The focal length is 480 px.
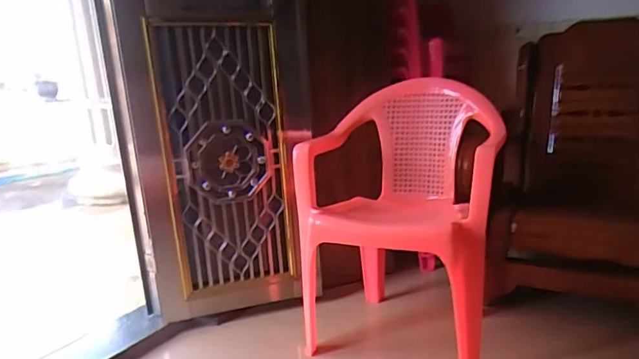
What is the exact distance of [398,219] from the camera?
4.654 ft

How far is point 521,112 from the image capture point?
174.3 centimetres

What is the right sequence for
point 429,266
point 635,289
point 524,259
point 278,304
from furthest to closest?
point 429,266 > point 278,304 > point 524,259 > point 635,289

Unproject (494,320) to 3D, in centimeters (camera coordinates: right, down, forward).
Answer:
(55.1, 44.5, 146.2)

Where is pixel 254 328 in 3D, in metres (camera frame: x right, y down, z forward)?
(-0.204, 0.477, 1.553)

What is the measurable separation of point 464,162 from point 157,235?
0.962 metres

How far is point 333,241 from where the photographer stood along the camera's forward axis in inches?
48.09

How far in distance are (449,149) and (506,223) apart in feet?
0.949

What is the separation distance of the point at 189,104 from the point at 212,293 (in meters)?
0.585

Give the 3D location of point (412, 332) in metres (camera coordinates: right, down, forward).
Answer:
(0.281, 0.463, 1.425)

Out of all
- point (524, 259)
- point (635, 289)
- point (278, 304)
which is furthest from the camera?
point (278, 304)

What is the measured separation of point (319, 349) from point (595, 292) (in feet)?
2.665

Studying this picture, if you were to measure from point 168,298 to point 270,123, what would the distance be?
0.622 m

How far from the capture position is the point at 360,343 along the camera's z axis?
1399mm

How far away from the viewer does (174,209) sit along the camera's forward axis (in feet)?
4.769

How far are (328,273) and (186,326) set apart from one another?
0.511m

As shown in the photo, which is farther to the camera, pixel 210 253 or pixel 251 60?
pixel 210 253

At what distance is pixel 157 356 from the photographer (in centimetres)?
142.7

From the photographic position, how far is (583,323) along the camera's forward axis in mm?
1342

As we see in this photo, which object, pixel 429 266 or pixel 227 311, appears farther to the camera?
pixel 429 266

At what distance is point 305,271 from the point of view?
1343 mm

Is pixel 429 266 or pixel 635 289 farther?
pixel 429 266

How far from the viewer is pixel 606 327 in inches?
51.39
